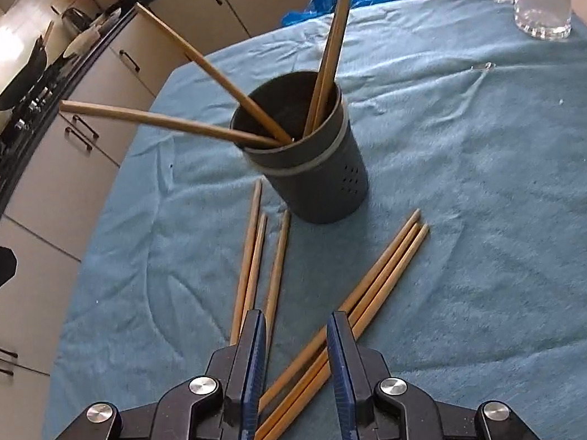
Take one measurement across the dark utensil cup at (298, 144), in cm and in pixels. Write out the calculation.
True span ≈ 12.1 cm
Endpoints: (278, 77), (323, 223)
Apparent span = √((323 - 278)² + (223 - 77)²) = 153 px
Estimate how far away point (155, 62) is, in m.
1.320
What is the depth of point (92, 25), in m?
1.229
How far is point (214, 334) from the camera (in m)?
0.275
